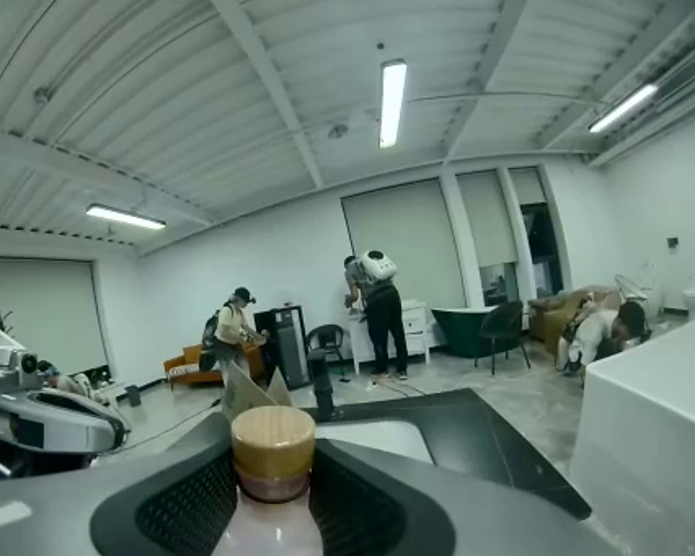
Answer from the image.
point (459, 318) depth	297.8 cm.
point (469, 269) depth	364.6 cm.
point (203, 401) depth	258.3 cm.
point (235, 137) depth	223.6 cm.
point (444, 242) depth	382.8 cm.
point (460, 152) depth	354.4 cm.
